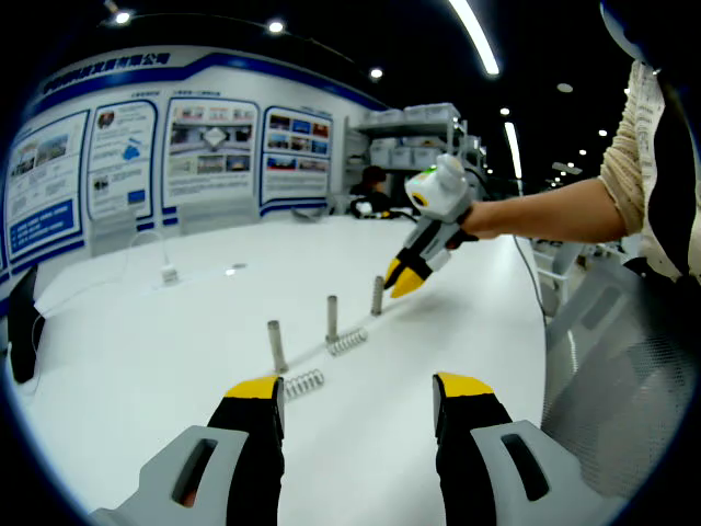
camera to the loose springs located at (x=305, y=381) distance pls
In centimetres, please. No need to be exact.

19 cm.

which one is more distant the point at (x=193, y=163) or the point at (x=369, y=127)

The point at (x=369, y=127).

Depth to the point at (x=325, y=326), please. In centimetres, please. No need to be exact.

30 cm.

